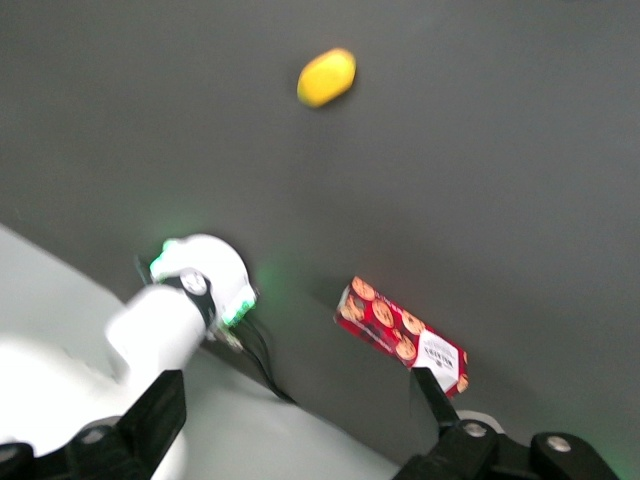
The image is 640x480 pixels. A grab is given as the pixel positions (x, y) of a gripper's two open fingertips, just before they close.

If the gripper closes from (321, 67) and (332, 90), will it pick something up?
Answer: No

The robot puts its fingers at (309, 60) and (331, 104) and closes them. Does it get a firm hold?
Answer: Yes

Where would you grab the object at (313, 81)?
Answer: [[314, 53], [339, 102]]

